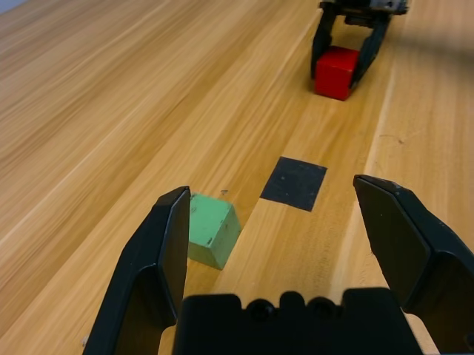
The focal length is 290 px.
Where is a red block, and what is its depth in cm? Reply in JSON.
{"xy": [336, 64], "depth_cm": 31.0}
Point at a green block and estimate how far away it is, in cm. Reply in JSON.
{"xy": [215, 225], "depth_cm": 20.9}
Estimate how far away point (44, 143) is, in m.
0.359
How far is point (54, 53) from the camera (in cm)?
49.1
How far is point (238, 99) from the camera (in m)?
0.369
